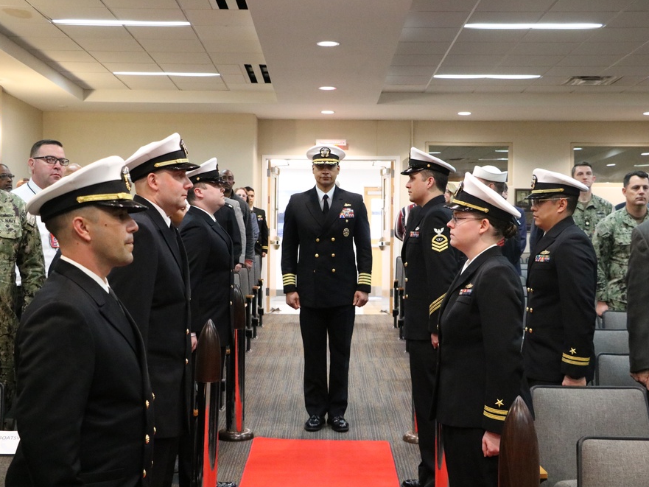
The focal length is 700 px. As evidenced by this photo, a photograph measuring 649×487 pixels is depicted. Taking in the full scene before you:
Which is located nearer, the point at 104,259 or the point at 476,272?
the point at 104,259

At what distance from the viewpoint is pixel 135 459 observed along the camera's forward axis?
1.70 metres

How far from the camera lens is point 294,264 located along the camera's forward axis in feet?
16.0

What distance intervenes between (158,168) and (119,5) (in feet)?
15.4

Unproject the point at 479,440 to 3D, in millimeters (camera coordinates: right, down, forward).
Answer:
(526, 671, 2366)

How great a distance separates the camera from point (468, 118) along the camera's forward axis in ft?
40.3

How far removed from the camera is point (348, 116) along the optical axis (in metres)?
12.1

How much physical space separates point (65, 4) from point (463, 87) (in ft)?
19.5

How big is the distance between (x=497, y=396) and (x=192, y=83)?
891cm

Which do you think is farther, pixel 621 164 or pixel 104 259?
pixel 621 164

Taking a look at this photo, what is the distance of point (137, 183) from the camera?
104 inches

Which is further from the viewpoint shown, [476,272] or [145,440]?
[476,272]

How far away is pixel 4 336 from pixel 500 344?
8.22 ft

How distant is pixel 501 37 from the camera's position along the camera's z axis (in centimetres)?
768

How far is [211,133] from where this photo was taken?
39.1 feet

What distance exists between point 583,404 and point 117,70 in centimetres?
822

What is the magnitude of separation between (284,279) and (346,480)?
1.50 metres

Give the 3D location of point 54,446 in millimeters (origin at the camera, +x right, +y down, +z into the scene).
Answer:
(-572, 429, 1477)

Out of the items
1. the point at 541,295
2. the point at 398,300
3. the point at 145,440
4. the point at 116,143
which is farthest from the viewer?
the point at 116,143

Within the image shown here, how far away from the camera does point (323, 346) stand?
4.74 m

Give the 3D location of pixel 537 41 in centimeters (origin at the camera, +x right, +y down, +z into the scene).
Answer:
(240, -228, 785)

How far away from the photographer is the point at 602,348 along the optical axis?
404 centimetres

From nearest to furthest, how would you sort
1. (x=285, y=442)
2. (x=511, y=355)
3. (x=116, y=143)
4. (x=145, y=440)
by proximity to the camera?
(x=145, y=440) → (x=511, y=355) → (x=285, y=442) → (x=116, y=143)
